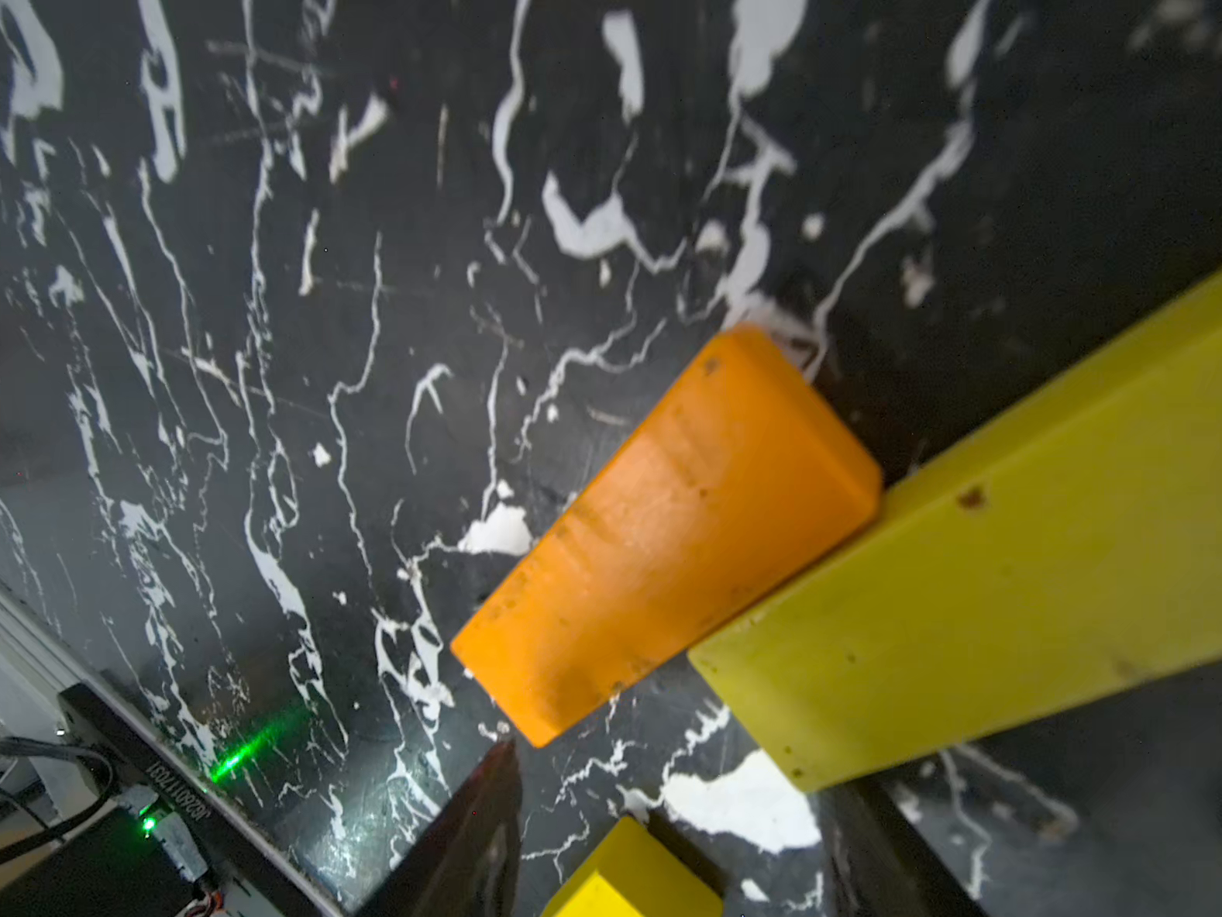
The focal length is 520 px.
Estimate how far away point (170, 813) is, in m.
0.269
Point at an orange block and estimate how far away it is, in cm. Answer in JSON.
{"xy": [738, 484], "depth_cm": 6.7}
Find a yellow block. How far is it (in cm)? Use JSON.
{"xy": [630, 887], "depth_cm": 11.6}
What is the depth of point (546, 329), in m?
0.091
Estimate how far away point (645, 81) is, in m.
0.071
